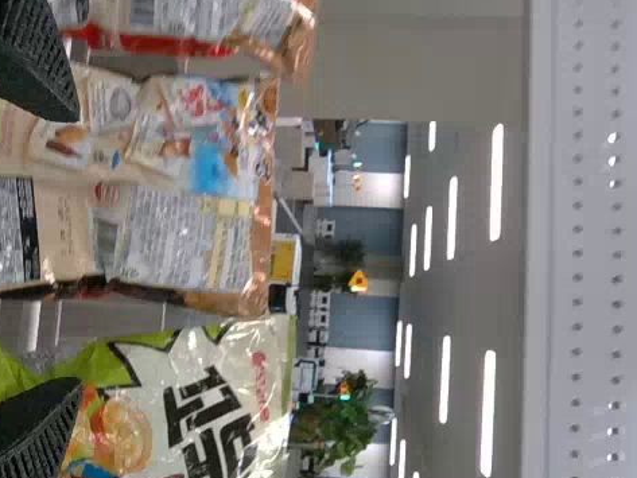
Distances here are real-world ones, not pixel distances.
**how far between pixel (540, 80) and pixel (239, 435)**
311 mm

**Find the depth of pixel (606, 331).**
352 mm

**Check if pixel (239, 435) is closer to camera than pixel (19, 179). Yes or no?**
No

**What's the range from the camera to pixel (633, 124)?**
369 mm

